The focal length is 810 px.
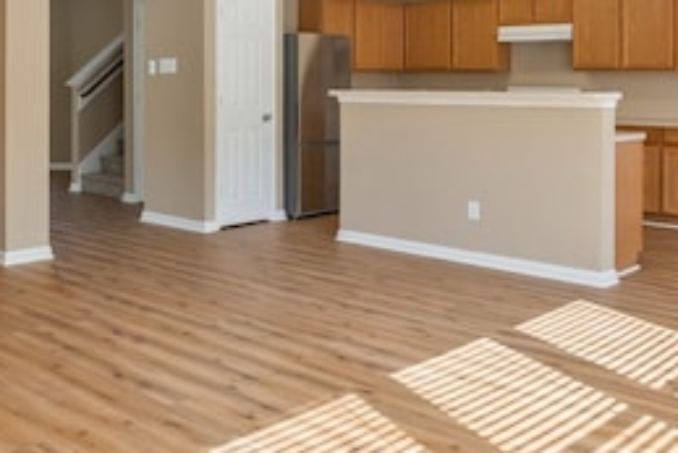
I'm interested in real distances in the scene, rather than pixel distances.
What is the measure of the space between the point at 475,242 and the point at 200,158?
234 centimetres

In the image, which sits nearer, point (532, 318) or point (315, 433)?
point (315, 433)

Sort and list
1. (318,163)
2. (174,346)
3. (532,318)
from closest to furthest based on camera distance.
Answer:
(174,346)
(532,318)
(318,163)

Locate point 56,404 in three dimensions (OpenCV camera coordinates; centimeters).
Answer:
(-113, 70, 320)

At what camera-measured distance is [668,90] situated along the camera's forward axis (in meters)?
8.26

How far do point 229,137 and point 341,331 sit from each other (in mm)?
3063

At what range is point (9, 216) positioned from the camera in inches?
209

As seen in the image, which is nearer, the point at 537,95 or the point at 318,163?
the point at 537,95

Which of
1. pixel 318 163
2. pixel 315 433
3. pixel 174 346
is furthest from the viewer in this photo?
pixel 318 163

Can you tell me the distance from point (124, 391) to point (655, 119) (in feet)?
20.9

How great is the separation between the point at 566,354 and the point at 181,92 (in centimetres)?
394

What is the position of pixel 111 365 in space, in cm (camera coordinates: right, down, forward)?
(-104, 62, 366)

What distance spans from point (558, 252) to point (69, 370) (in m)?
3.35

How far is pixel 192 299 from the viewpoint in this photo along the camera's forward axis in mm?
4782

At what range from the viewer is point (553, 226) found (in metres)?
5.63

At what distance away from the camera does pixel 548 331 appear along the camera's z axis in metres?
4.54

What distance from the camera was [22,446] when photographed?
2846 mm

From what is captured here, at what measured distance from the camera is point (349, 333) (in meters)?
4.30

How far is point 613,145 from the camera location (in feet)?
17.8

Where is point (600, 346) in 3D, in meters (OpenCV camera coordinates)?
(1.22, 0.55, 4.33)

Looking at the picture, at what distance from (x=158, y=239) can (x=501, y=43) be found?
4520 mm

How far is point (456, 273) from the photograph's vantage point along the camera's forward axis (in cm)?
568

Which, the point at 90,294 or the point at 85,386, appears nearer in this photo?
the point at 85,386
